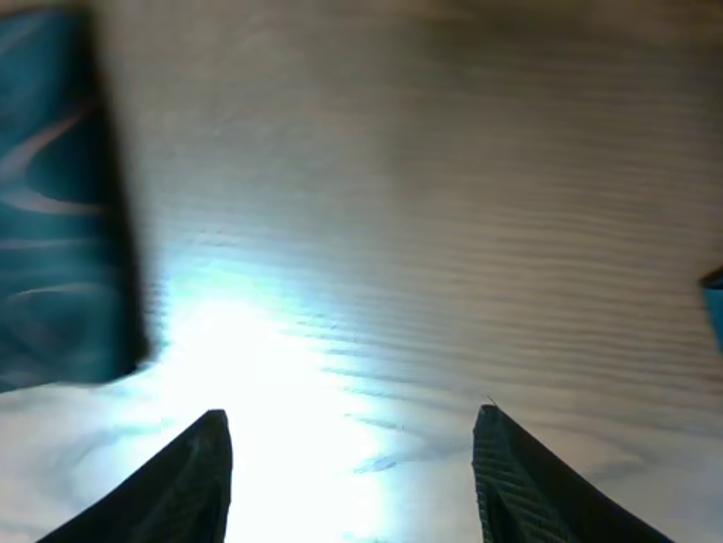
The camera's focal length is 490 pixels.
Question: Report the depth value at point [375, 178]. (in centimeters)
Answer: 20.1

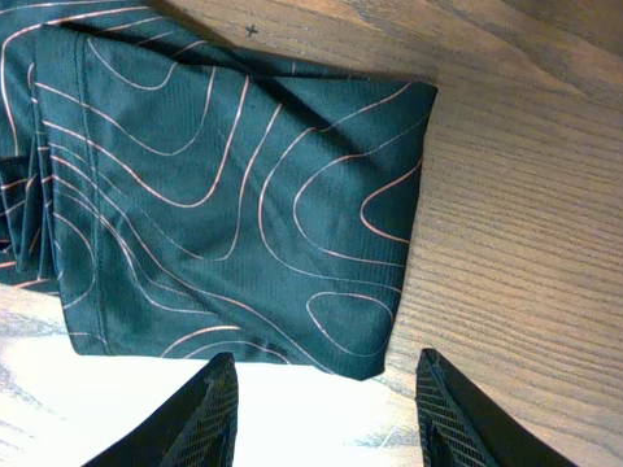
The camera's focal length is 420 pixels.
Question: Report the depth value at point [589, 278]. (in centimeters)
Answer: 21.1

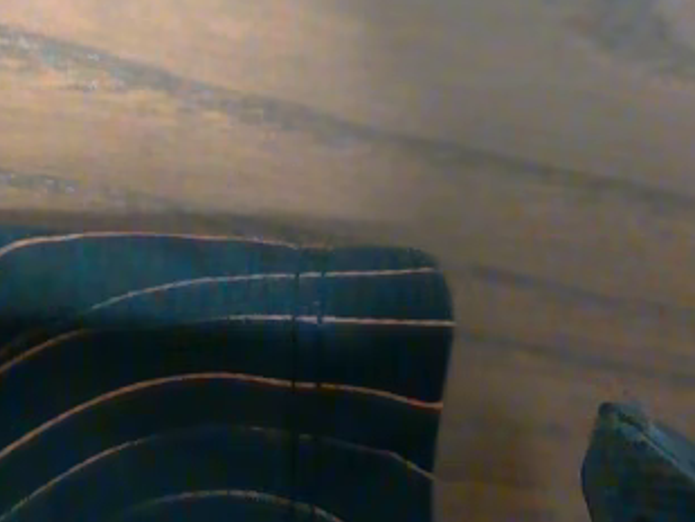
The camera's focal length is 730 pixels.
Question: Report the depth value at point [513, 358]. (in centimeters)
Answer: 12.1

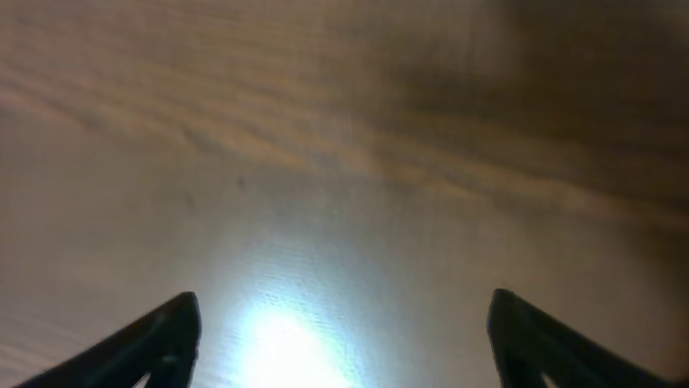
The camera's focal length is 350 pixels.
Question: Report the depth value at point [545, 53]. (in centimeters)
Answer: 21.6

